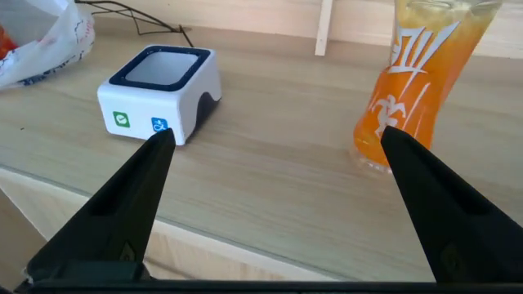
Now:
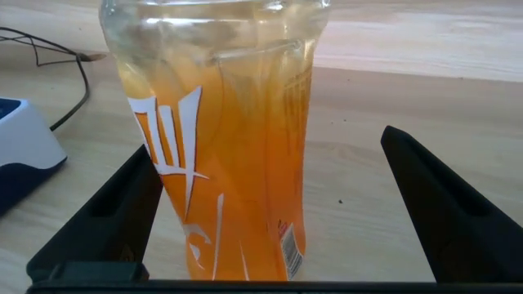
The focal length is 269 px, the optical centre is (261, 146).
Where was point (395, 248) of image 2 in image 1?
[476, 153]
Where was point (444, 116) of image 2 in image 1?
[497, 83]
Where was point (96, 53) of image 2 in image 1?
[184, 26]
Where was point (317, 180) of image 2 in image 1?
hidden
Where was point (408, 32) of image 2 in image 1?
hidden
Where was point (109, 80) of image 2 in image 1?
[211, 47]
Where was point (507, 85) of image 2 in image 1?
out of view
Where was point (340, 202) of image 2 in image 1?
hidden
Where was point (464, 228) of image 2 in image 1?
on the gripper
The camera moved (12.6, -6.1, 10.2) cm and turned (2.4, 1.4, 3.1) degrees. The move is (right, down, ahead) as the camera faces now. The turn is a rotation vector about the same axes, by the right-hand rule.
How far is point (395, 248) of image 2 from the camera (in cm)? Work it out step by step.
Match in image 1: (476, 153)
Lens distortion: small
With the camera's turn undone = (476, 153) rotated by (-2.4, -1.4, -3.1) degrees = (466, 153)
Parallax in y = 153 - 248 = -95 px
Pixels from centre = 153 - 146 = 7 px
Depth = (focal length * move down - pixels from centre * move ahead) / parallax = (269 * (-6.1) - 7 * 10.2) / (-95) = (-1640.9 - 71.4) / (-95) = -1712.3 / (-95) = 18.0 cm
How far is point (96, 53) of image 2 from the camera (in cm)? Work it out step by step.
Match in image 1: (184, 26)
Lens distortion: small
With the camera's turn undone = (184, 26) rotated by (-2.4, -1.4, -3.1) degrees = (172, 43)
Parallax in x = 172 - 96 = 76 px
Pixels from centre = 172 - 261 = -89 px
Depth = (focal length * move right - pixels from centre * move ahead) / parallax = (269 * 12.6 - (-89) * 10.2) / 76 = (3389.4 - (-907.8)) / 76 = 4297.2 / 76 = 56.5 cm
